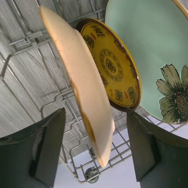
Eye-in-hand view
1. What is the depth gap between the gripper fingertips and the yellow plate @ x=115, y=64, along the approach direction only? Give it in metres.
about 0.09 metres
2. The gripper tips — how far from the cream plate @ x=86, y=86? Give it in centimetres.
about 4 centimetres
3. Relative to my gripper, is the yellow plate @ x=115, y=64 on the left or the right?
right
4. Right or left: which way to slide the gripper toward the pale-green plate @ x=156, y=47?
right
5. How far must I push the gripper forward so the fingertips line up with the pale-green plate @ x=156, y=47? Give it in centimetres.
about 9 centimetres
